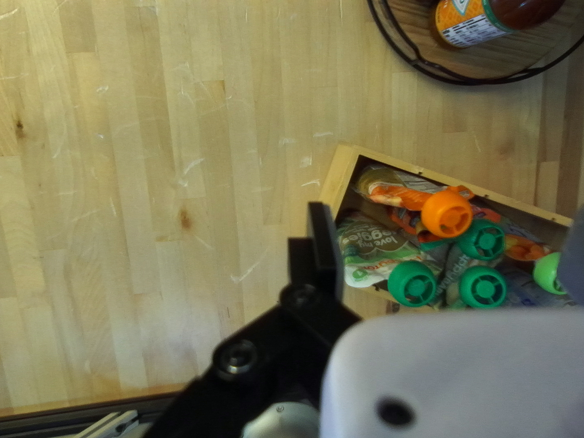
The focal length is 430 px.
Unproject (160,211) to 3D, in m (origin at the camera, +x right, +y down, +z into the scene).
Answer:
(-0.133, -0.008, 0.427)

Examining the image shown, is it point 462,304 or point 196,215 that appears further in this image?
point 196,215

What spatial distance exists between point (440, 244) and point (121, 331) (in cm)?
33.3

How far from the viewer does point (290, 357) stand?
0.362 ft

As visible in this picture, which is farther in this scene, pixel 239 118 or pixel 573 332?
pixel 239 118

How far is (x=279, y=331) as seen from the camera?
0.11 m

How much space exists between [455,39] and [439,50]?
5.5 centimetres

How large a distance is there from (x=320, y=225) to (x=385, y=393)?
0.08 meters

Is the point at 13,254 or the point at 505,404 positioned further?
the point at 13,254

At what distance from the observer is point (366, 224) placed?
39.9 cm

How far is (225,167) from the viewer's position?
427 millimetres

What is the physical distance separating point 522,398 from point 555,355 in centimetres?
1.5

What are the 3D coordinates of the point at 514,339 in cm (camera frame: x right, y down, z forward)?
(4.3, 2.4, 8.5)

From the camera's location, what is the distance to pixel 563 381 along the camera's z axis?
7.4 cm

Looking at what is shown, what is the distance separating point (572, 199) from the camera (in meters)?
0.50

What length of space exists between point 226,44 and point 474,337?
0.38 metres

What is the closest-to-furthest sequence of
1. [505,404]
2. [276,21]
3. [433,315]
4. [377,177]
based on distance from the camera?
1. [505,404]
2. [433,315]
3. [377,177]
4. [276,21]

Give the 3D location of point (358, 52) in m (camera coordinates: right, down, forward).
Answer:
(0.066, -0.166, 0.423)

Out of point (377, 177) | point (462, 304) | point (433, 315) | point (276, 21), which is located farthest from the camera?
point (276, 21)

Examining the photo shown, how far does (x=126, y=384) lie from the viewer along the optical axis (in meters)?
0.47

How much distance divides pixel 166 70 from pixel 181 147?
0.07 metres

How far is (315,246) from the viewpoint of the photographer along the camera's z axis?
0.14 m

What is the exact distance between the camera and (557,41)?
0.45 meters
